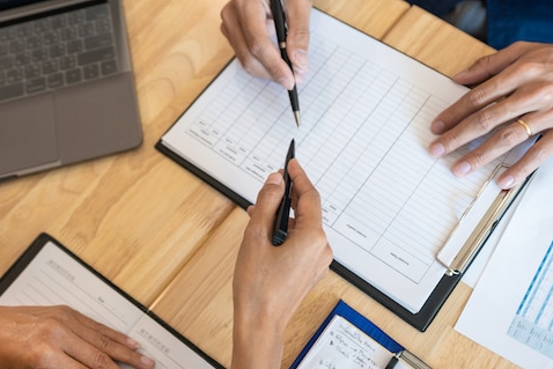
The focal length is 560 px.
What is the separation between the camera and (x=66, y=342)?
70 cm

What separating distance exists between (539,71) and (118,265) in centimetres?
63

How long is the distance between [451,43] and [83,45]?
22.9 inches

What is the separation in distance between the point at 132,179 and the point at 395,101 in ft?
1.30

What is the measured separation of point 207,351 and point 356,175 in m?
0.30

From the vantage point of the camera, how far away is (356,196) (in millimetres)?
749

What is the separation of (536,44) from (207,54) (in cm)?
49

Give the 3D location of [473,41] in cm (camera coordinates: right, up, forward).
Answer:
(30, 22, 85)

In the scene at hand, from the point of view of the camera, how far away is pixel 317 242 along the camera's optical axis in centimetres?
61

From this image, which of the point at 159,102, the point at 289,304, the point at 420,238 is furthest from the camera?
the point at 159,102

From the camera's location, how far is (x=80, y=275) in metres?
0.77

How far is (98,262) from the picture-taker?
2.55ft

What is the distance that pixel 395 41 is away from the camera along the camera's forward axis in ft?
2.82

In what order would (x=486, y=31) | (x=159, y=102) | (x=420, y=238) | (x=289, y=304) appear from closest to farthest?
(x=289, y=304) → (x=420, y=238) → (x=159, y=102) → (x=486, y=31)

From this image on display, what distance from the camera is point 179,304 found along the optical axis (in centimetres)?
74

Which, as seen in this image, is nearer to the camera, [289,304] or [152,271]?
[289,304]

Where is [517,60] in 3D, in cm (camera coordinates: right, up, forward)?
(34, 17, 78)

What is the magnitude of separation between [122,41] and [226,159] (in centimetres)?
28

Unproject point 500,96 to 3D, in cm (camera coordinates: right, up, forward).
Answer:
(31, 12, 76)

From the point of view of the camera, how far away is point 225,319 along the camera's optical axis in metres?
0.72

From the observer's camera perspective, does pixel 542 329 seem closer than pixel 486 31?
Yes

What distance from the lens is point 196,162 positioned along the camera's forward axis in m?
0.81

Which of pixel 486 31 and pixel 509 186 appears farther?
pixel 486 31
